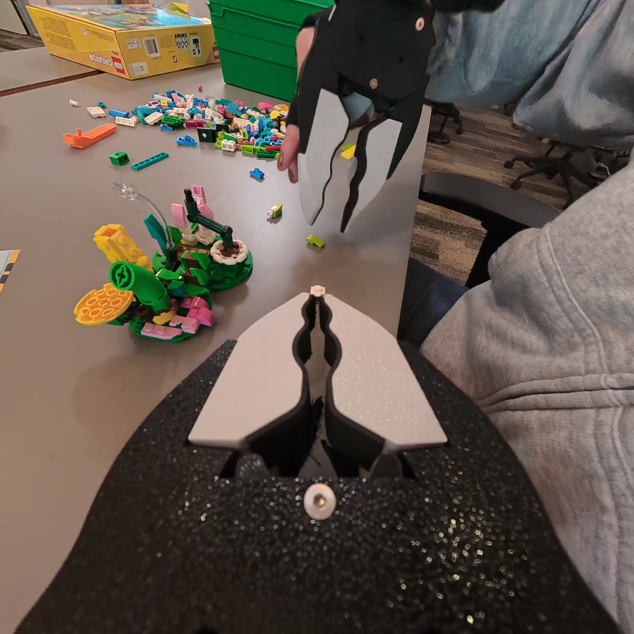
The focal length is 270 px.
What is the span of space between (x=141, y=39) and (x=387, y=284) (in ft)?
2.016

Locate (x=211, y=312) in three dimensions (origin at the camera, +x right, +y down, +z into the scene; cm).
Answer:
(-7.2, -0.3, 18.2)

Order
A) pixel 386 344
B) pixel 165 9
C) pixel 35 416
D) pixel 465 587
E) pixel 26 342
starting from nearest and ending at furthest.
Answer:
pixel 465 587
pixel 386 344
pixel 35 416
pixel 26 342
pixel 165 9

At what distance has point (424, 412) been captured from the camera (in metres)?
0.071

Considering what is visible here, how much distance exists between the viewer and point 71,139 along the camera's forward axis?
300mm

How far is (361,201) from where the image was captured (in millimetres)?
229

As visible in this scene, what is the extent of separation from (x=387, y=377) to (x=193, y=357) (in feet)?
0.453

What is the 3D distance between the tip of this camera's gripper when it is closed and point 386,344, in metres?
0.059

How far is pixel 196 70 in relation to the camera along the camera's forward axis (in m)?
0.551

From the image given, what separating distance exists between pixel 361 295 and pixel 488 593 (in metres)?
0.197

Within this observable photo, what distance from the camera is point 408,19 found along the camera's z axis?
17.1cm

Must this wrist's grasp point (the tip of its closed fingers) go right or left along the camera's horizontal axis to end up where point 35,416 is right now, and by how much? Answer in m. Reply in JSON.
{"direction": "left", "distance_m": 0.150}

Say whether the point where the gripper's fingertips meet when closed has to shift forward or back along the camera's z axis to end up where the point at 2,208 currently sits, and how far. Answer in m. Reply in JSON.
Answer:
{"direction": "forward", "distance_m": 0.089}

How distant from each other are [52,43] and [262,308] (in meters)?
0.702

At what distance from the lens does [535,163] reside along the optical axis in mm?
2360

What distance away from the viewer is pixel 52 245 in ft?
0.706

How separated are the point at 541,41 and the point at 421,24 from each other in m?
0.147

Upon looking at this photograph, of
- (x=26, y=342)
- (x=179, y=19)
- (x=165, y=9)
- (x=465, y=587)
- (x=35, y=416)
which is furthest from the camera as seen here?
(x=165, y=9)

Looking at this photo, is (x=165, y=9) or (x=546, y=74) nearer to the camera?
(x=546, y=74)

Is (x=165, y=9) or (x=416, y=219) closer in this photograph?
(x=165, y=9)

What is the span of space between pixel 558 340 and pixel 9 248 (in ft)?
1.274

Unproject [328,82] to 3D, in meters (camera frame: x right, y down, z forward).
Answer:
(0.007, -0.158, 0.179)

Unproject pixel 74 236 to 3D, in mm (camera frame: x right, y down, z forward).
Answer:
(-204, -67, 224)

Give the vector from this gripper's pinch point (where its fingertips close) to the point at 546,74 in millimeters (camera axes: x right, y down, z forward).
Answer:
(216, -218, 106)

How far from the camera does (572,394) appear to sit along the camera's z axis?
133mm

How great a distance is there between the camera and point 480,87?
0.252 metres

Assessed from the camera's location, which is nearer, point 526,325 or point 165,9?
point 526,325
